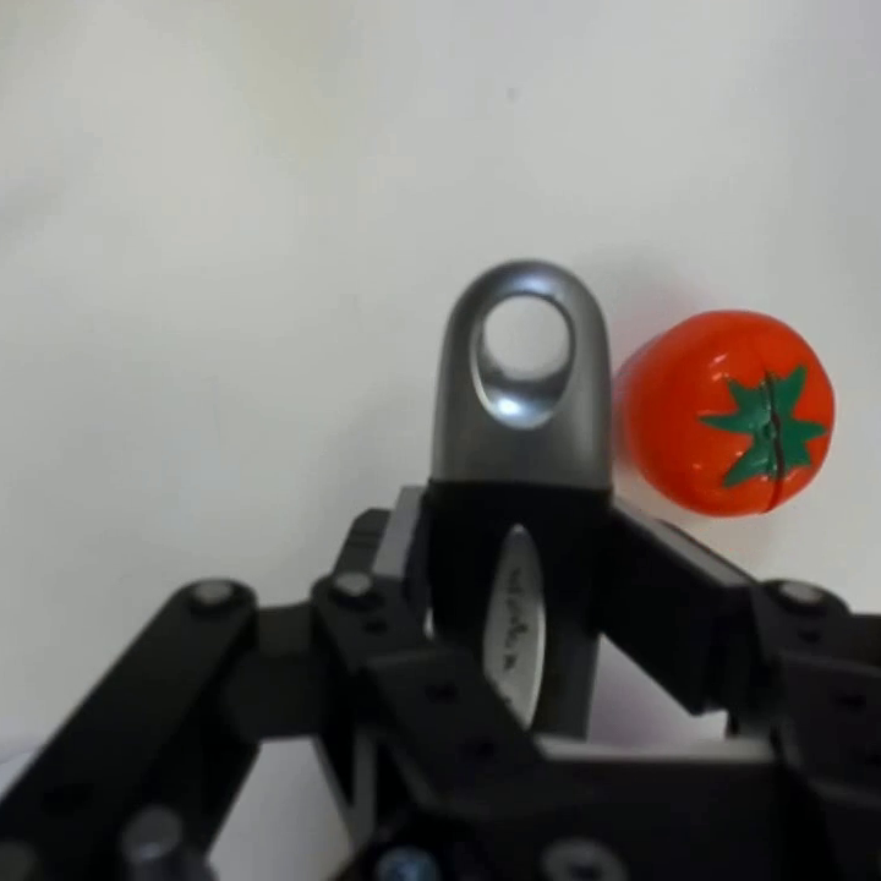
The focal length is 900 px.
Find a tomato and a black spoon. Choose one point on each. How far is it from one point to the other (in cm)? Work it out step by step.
Tomato: pixel (726, 414), depth ≈ 23.8 cm
Black spoon: pixel (523, 448), depth ≈ 15.3 cm
Gap in the image plane ≈ 7.2 cm
Depth gap = 23.8 − 15.3 = 8.5 cm
Total distance = √(gap in the image plane² + depth gap²) = √(7.2² + 8.5²) = 11.1 cm
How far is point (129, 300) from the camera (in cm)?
24.6
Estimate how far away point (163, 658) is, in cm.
11.1
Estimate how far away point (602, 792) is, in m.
0.083
